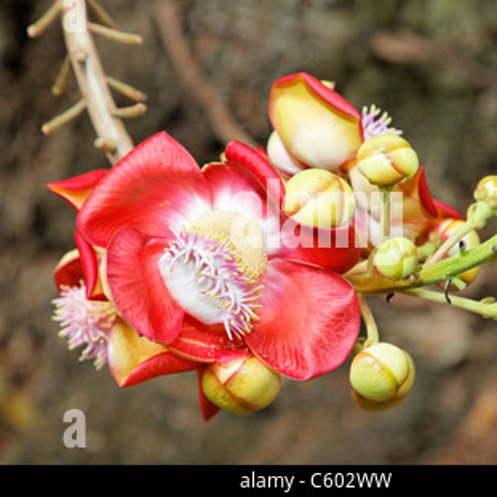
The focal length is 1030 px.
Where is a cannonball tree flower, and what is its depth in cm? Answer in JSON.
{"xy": [221, 261], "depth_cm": 35.3}
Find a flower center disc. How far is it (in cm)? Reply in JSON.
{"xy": [218, 270], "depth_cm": 35.1}
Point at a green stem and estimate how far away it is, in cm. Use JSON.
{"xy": [467, 256], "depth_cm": 33.8}
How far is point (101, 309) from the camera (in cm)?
38.0
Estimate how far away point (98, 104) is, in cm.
41.5
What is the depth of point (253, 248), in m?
0.364
